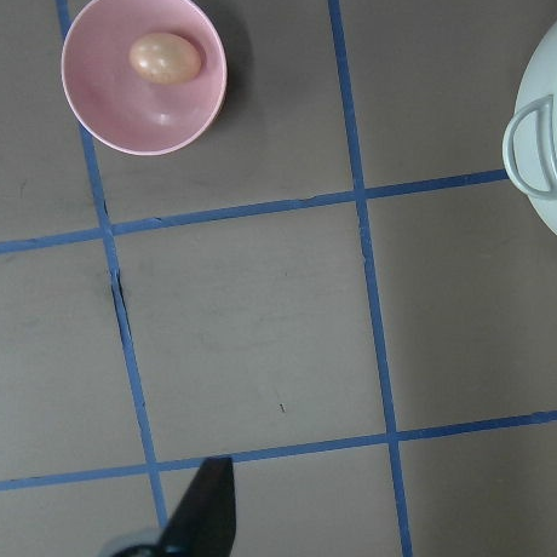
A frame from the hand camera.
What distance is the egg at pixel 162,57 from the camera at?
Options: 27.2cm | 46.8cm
46.8cm
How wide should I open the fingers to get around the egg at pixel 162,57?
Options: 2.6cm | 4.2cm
4.2cm
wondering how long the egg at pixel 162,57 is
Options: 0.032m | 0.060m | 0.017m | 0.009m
0.060m
